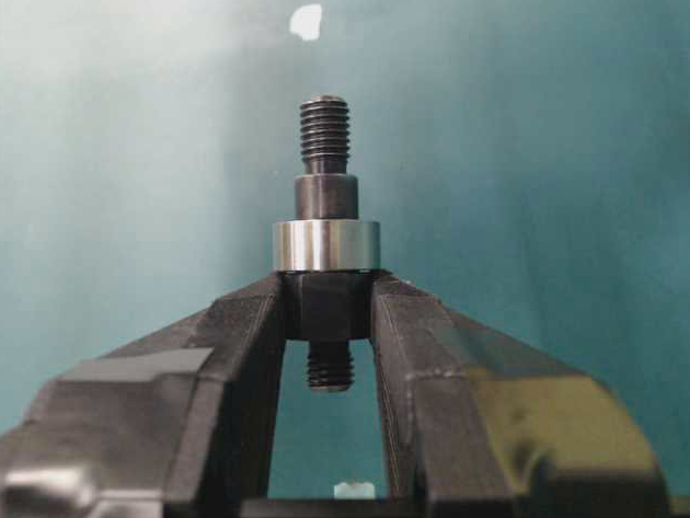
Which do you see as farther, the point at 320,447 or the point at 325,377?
the point at 320,447

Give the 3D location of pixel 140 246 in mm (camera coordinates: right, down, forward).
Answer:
(-66, -4, 229)

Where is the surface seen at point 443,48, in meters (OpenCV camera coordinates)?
(0.033, -0.071, 0.242)

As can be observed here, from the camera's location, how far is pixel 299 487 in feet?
0.665

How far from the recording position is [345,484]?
0.198 m

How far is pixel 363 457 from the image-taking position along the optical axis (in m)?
0.203

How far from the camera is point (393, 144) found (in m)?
0.233

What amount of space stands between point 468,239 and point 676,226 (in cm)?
6.4

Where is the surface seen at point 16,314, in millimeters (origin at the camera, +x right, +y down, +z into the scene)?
(-104, 18, 226)

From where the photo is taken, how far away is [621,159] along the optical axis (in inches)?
8.91

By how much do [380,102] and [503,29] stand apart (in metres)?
0.049

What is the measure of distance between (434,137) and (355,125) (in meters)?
0.026

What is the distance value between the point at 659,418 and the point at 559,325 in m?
0.038

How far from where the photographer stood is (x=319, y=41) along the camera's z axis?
0.808ft

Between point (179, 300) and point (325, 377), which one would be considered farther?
point (179, 300)

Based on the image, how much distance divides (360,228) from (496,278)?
8.3 centimetres

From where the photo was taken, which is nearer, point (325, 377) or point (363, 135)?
point (325, 377)

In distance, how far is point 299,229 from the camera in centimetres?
15.1

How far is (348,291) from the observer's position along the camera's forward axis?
14.6 centimetres

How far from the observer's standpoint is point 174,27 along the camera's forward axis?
0.827 feet

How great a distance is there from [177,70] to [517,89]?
115mm
